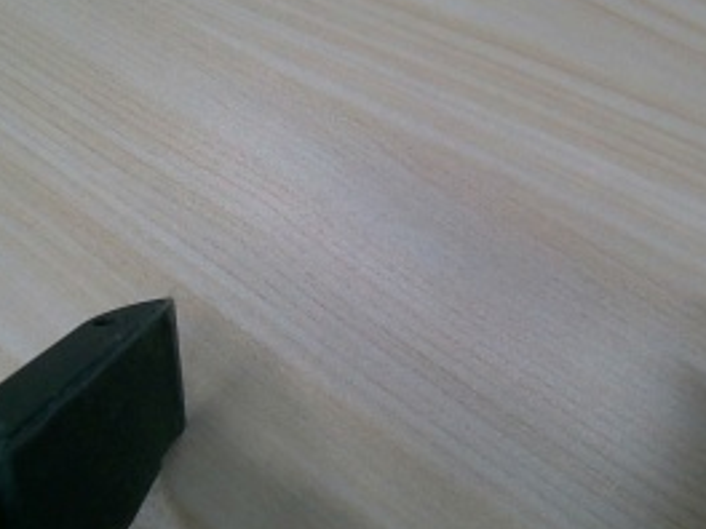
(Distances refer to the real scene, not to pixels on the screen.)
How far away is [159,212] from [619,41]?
0.114m

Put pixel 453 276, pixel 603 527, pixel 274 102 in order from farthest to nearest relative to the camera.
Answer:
pixel 274 102, pixel 453 276, pixel 603 527

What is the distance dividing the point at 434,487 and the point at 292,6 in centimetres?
12.0

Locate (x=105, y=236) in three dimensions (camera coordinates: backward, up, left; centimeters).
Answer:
(-12.1, 0.6, 4.9)

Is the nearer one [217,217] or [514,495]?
[514,495]

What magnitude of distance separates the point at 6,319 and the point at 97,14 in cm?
8.3

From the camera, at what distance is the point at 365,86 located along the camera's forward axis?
0.443ft

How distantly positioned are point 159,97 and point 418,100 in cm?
5.9

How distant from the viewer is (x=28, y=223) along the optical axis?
4.86 inches

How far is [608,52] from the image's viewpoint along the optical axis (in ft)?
0.446

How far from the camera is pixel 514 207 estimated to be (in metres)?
0.117

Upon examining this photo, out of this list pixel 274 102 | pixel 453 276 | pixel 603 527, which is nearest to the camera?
pixel 603 527

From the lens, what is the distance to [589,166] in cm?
12.1

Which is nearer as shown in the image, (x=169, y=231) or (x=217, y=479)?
(x=217, y=479)

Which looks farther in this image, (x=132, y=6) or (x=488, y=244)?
(x=132, y=6)

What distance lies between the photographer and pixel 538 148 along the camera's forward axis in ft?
0.406

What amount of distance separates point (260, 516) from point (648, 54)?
0.432 ft

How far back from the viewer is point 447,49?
0.139 meters

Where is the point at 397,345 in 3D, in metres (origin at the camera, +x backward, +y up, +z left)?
(-0.105, -0.015, -0.008)

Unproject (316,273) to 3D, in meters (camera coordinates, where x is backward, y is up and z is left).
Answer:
(-0.113, -0.002, 0.007)

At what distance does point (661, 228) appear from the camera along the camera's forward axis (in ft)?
0.369

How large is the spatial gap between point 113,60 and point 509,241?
10.3 centimetres

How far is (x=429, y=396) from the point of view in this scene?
10.0 centimetres
